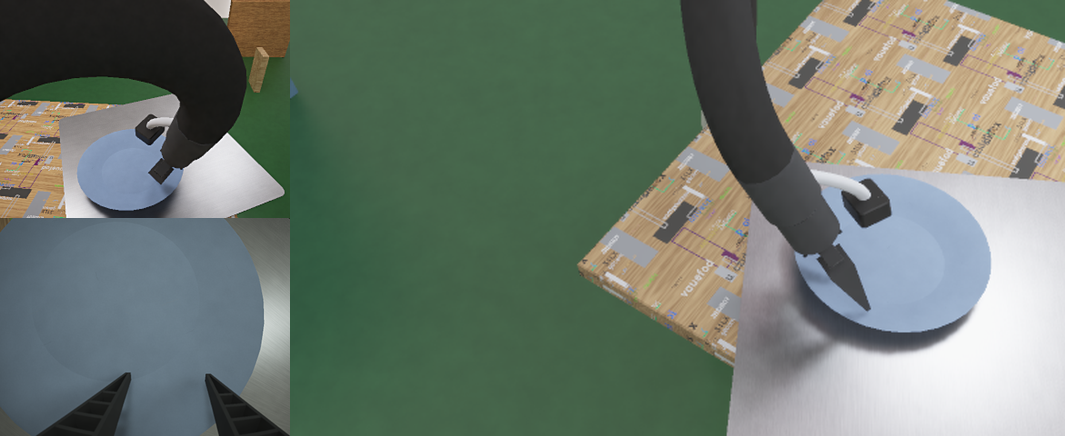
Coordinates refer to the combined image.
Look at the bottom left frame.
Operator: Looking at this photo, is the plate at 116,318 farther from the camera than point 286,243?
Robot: no
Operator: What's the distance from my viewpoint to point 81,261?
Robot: It's roughly 13.3 cm from the lens.
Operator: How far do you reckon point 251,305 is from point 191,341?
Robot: It's about 5.6 cm.
